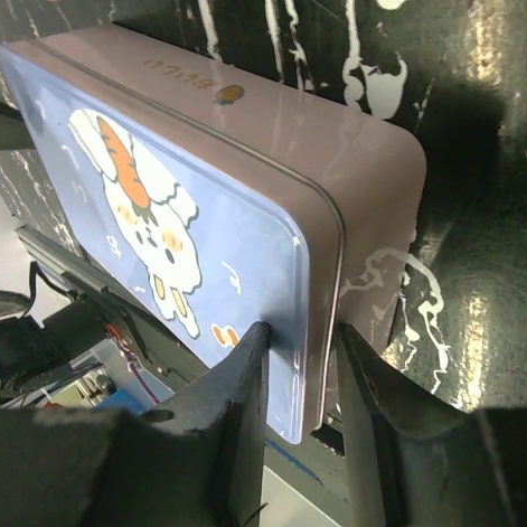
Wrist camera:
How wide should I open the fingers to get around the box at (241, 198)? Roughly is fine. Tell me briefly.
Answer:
Best guess: 193 millimetres.
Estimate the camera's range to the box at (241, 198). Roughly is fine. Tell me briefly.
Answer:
Approximately 114 millimetres.
